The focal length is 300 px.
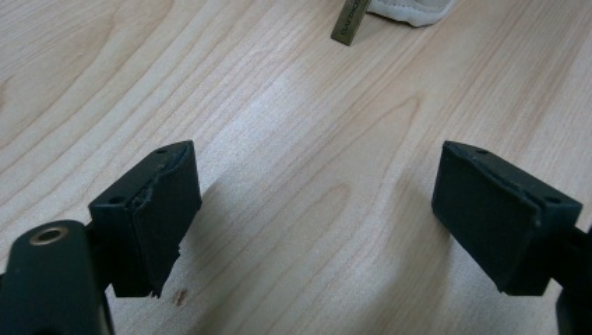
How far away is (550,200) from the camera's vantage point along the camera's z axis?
0.061 metres

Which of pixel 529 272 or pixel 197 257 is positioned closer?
pixel 529 272

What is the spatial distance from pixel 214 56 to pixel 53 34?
0.245 feet

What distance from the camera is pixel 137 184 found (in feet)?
0.219

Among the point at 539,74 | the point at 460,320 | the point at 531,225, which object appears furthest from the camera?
the point at 539,74

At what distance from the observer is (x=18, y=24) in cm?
13.7

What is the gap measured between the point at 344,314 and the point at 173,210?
57mm

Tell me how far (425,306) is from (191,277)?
0.072 meters

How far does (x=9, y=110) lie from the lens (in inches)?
4.65

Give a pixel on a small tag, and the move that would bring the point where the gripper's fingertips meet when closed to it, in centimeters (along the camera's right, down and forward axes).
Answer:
[349,23], offset (1.3, -6.3, 1.6)

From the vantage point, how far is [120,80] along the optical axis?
124mm

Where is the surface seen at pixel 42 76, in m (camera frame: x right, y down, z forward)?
(-0.106, -0.038, 0.125)

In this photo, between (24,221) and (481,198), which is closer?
(481,198)

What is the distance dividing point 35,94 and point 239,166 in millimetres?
91

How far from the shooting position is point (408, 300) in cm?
9.1

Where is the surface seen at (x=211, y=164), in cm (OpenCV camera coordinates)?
(-3.0, -0.1, 10.9)

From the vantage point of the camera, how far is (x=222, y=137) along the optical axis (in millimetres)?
113

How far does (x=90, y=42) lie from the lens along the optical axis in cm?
13.3
